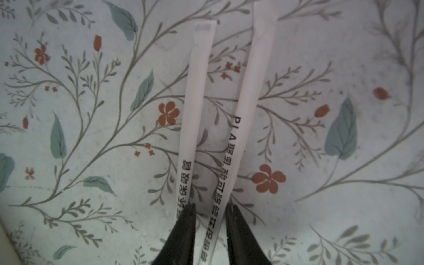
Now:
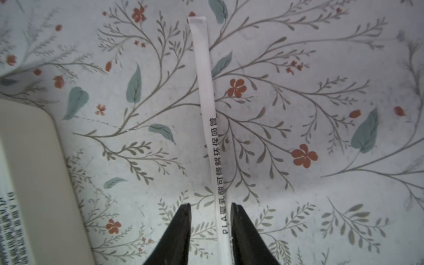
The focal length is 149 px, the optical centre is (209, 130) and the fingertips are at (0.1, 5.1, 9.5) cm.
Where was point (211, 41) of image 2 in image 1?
[125, 65]
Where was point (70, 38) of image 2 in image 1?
out of view
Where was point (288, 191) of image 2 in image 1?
[259, 226]
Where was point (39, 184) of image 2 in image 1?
out of view
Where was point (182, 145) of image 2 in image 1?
[123, 195]
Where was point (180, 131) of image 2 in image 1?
[117, 180]
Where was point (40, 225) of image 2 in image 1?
out of view
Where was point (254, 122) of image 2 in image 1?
[198, 151]
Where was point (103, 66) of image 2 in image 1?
[20, 124]
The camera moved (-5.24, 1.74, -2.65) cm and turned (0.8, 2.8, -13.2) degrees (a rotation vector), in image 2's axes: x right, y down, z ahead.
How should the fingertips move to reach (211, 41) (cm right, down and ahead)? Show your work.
Match in image 1: (125, 65)
Lens distortion: small
With the camera's turn undone = (125, 65) rotated by (-0.8, -2.8, 13.2) degrees = (133, 47)
Parallax in x = 133 - 211 = -78 px
Pixels from centre = 133 - 209 = -76 px
Depth = (focal length * move right - pixels from centre * move ahead) / parallax = (149 * (-5.24) - (-76) * (-2.65)) / (-78) = (-780.76 - 201.4) / (-78) = -982.16 / (-78) = 12.6 cm
Right of the camera ≈ 0.1 cm
Down from the camera ≈ -7.0 cm
From the fingertips = (right, down, depth) - fingertips = (0.1, -7.0, 12.6) - (0.1, 5.1, 9.5) = (0.0, -12.1, 3.1) cm
Would the fingertips close on that exact spot? no
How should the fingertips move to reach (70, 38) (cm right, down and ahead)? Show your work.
Match in image 1: out of view, so can't triangulate
Estimated depth ≈ 13.9 cm
Right of the camera ≈ -13.1 cm
Down from the camera ≈ -8.0 cm
From the fingertips = (right, down, depth) - fingertips = (-13.1, -8.0, 13.9) - (0.1, 5.1, 9.5) = (-13.2, -13.1, 4.4) cm
Would the fingertips close on that exact spot? no
